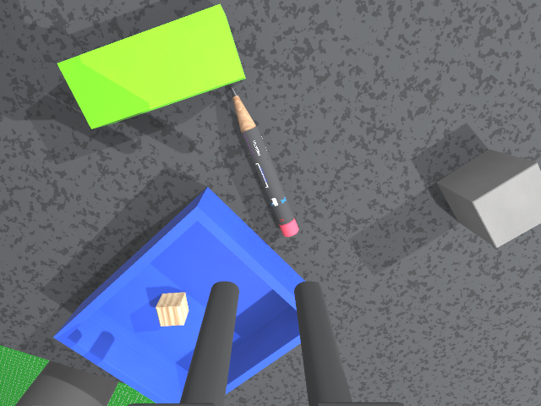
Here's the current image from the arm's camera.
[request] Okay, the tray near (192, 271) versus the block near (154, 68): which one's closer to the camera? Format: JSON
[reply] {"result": "block"}
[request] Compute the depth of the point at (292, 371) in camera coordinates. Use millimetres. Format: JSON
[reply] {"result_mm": 325}
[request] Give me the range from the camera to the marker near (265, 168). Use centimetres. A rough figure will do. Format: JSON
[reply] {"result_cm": 23}
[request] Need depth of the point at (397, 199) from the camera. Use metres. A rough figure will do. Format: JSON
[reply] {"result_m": 0.25}
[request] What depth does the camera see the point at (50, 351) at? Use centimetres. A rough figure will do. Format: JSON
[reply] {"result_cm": 31}
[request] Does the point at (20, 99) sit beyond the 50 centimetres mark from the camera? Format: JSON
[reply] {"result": false}
